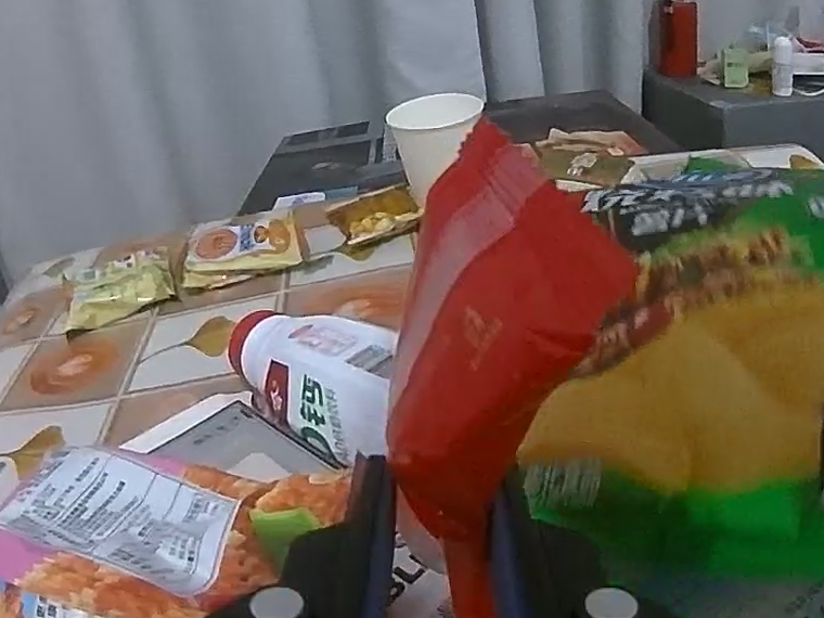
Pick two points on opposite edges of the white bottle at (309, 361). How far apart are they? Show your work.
Physical size: about 5.1 cm
Edges: (303, 441), (314, 315)
Apparent size = sqrt((314 - 303)^2 + (441 - 315)^2) = 126 px
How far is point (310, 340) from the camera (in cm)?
25.9
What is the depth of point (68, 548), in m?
0.166
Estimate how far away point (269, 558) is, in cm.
16.6
